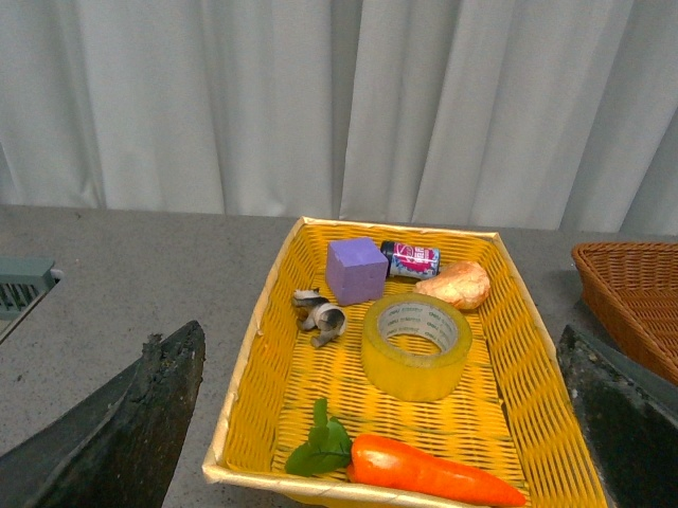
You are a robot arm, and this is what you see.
what's the forward distance to the roll near (415, 378) from the fingertips along the approach axis
Measure in centimetres.
20.5
What up/down adjustment of the end effector, in its own frame, centers it on the roll near (415, 378)? Measure in centimetres. Use signs: + is down.
22.3
I need to line up with the roll near (415, 378). How far sideways? Measure in centimetres. Use signs: + is right.
6.2
